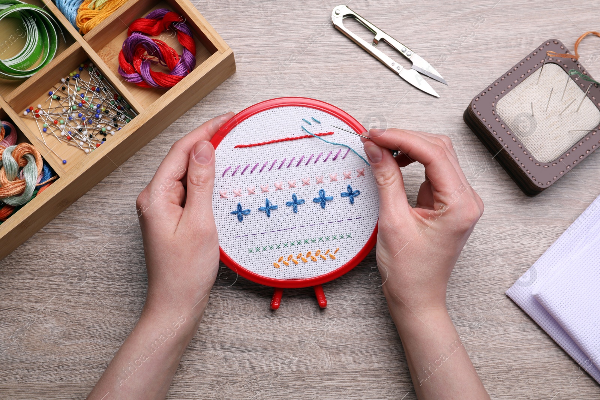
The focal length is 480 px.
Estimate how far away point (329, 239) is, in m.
0.358
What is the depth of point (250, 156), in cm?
36.0
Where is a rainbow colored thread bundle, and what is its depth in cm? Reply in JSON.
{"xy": [156, 51], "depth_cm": 37.6}
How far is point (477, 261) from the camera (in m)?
0.388
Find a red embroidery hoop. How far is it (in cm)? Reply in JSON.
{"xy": [293, 282], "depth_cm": 35.7}
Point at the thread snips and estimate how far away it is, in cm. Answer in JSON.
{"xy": [385, 59], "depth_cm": 39.6}
